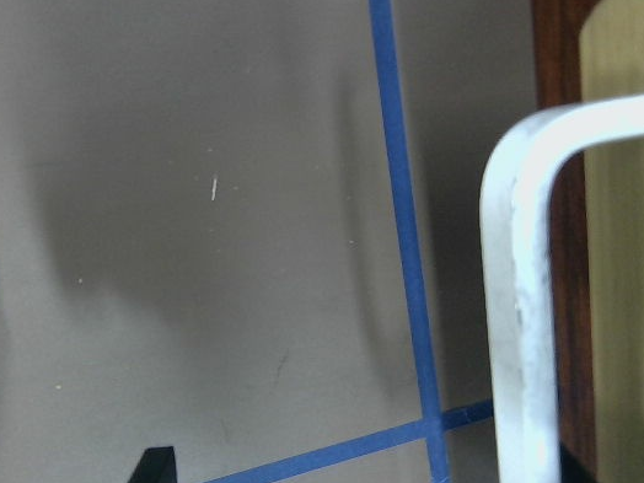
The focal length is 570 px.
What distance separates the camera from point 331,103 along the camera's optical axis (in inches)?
9.67

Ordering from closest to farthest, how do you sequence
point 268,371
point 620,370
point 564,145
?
point 564,145 < point 620,370 < point 268,371

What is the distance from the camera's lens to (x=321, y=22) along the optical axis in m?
0.240

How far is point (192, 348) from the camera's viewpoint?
24.2 cm

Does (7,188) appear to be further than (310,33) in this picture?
No

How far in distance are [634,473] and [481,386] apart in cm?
12.9

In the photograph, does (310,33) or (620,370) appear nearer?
(620,370)

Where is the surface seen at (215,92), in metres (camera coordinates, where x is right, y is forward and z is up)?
(-0.043, 0.231, 0.060)

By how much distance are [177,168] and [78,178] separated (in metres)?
0.038

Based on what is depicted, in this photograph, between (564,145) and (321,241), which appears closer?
(564,145)

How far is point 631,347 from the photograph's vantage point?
15.7 centimetres

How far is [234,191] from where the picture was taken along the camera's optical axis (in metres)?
0.238

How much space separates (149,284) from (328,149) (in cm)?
9.5

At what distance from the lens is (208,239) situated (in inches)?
9.36

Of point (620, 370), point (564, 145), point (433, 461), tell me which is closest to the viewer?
point (564, 145)

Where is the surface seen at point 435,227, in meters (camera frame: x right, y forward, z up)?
(0.053, 0.269, 0.006)

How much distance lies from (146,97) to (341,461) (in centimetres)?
18.6

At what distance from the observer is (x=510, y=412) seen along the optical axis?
0.458 feet

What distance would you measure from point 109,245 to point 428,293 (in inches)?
5.71

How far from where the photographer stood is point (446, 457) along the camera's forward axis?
0.948 ft

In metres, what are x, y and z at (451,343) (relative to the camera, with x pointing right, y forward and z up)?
(0.063, 0.280, -0.050)

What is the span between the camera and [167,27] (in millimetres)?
222

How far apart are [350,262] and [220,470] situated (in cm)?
11.1
